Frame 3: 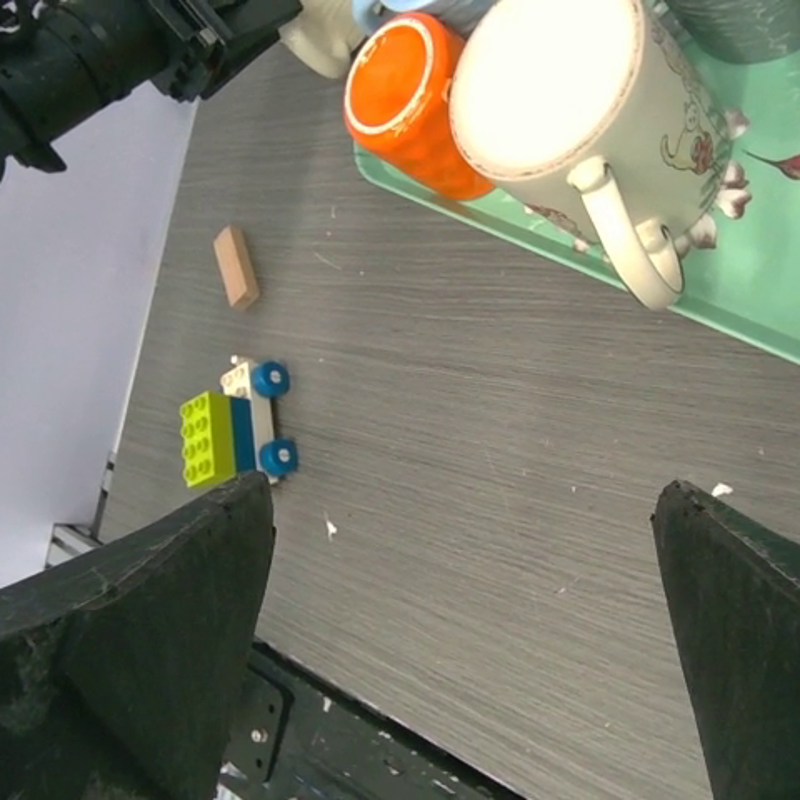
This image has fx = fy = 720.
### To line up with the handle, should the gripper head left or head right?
Right.

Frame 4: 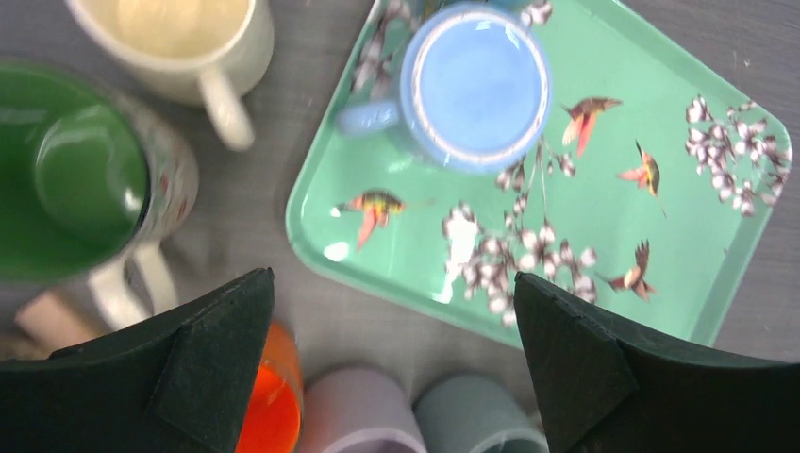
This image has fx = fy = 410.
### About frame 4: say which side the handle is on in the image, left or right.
Left.

